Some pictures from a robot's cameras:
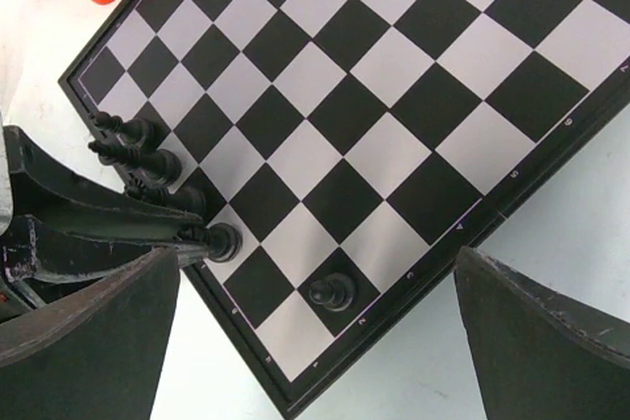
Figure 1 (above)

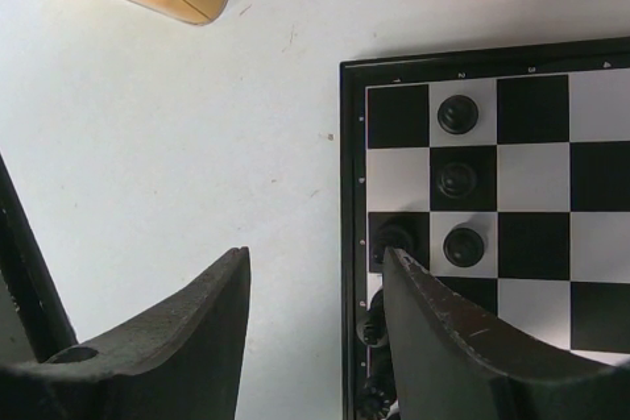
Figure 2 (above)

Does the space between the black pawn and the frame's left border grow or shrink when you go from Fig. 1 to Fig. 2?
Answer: Grow
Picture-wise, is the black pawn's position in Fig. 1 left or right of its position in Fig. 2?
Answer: Left
